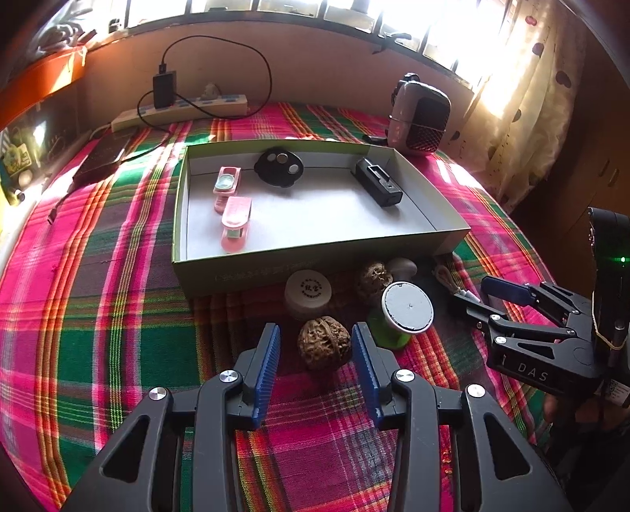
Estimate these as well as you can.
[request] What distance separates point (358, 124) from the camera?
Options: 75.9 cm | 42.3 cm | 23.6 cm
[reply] 42.3 cm
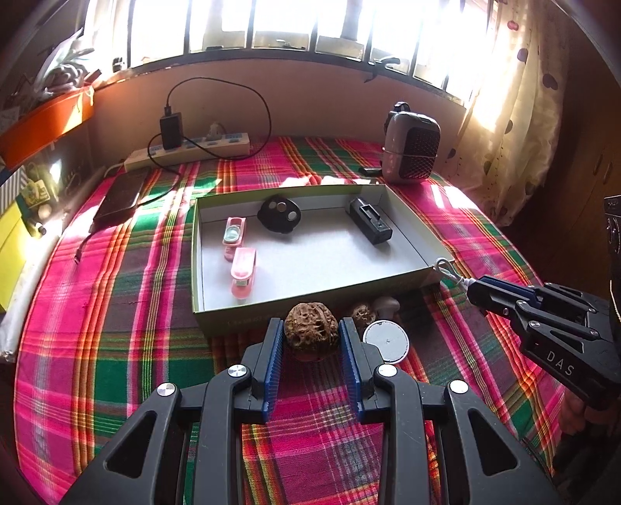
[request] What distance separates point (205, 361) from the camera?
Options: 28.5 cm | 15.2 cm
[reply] 15.2 cm
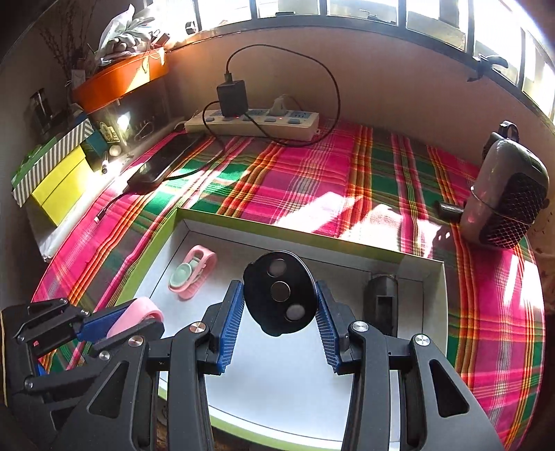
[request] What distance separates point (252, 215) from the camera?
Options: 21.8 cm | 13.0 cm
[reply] 21.8 cm
